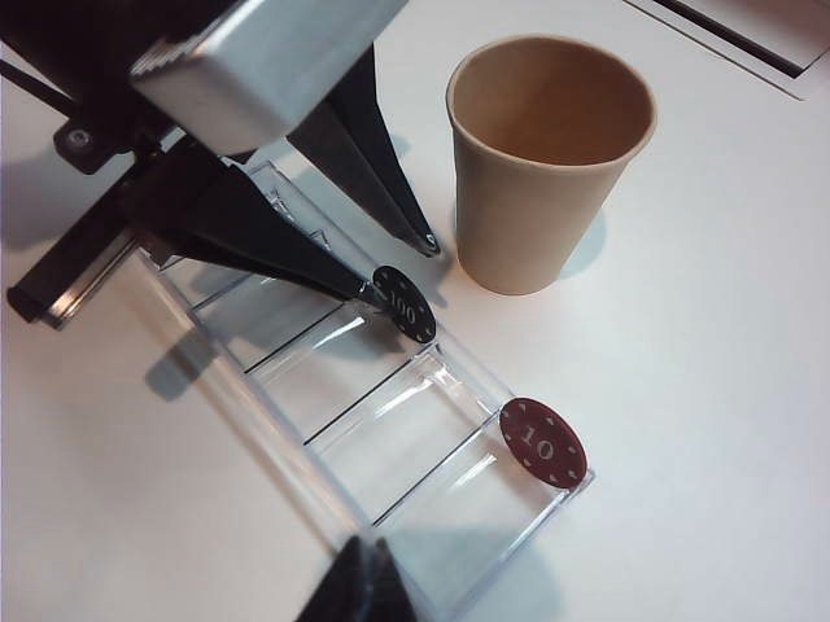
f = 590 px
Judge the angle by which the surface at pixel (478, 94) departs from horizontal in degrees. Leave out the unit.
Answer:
80
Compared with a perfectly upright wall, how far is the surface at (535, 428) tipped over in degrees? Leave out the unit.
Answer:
12
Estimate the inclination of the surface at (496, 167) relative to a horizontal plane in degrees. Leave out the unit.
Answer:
82
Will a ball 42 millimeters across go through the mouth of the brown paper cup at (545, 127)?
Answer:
yes
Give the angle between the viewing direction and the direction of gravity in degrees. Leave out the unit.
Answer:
31
